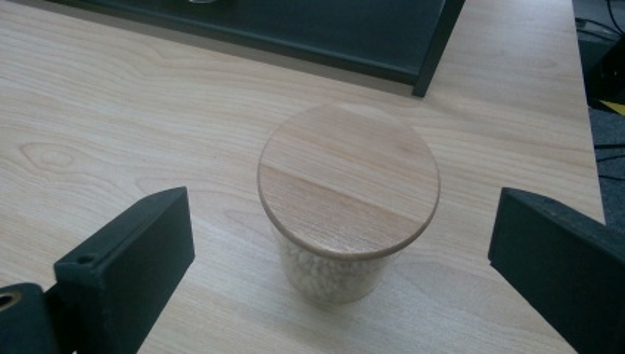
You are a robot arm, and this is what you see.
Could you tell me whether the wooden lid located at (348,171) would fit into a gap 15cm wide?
yes
